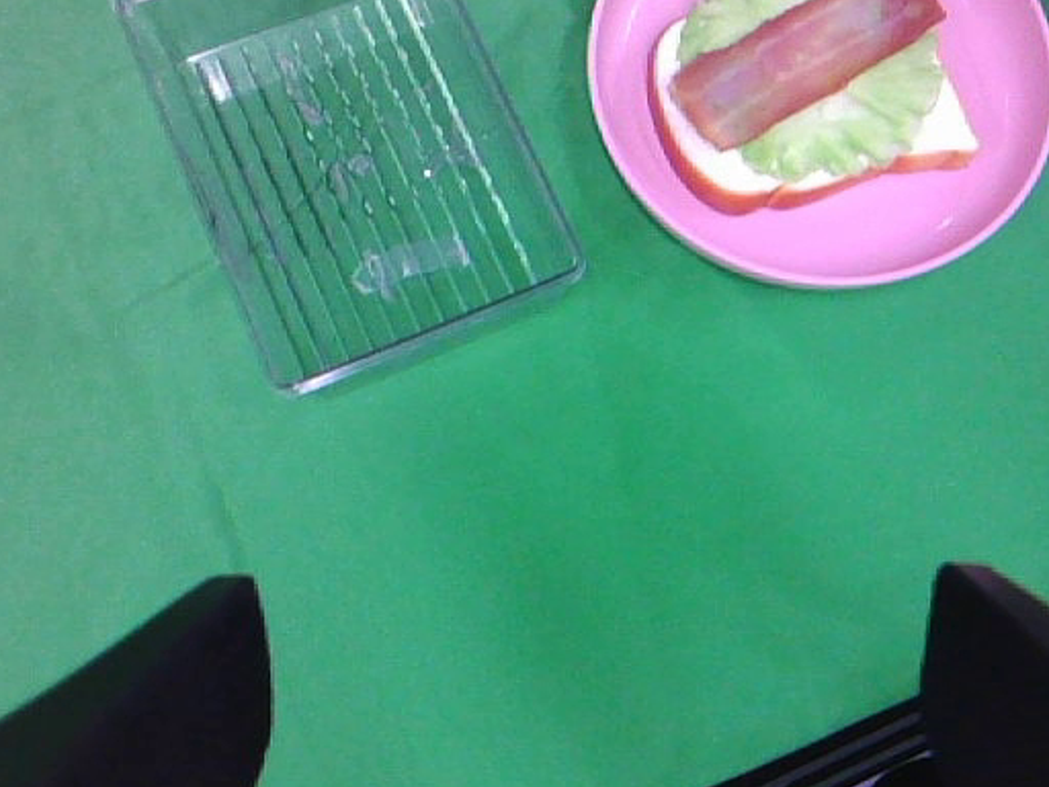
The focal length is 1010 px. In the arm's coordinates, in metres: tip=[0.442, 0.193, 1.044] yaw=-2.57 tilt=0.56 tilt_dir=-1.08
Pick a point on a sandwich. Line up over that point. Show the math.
Sandwich: at (800, 87)
Where the gripper would land: (538, 594)
Error right in the image: about 0.109 m
Error up in the image: about 0.221 m
Image right, in the arm's axes = (cos(yaw), sin(yaw)) = (cos(-2.57), sin(-2.57)) = (-0.841, -0.541)
Image up, in the arm's axes = (-sin(yaw), cos(yaw)) = (0.541, -0.841)
Move = error right * image right + error up * image up = 0.109 * (-0.841, -0.541) + 0.221 * (0.541, -0.841) = (0.028, -0.245) m
Target = tip + move = (0.442, 0.193) + (0.028, -0.245) = (0.470, -0.052) m
Distance to move = sqrt(0.028^2 + (-0.245)^2) = 0.247 m
Lined up before moving (within 0.02 m)? 0.247 >= 0.02, so no
